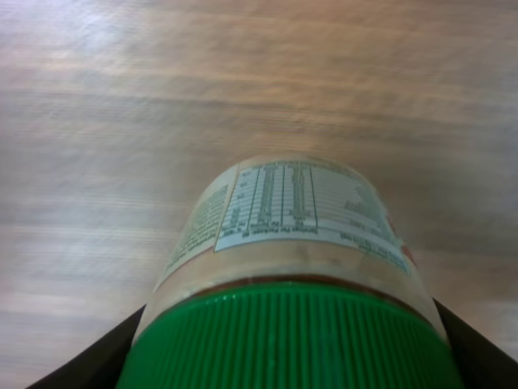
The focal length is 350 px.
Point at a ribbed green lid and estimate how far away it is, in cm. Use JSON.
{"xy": [285, 334], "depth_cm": 5.5}
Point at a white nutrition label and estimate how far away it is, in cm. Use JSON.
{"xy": [299, 200], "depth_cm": 8.3}
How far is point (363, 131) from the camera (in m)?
0.188
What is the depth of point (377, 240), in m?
0.080
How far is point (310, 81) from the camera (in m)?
0.178
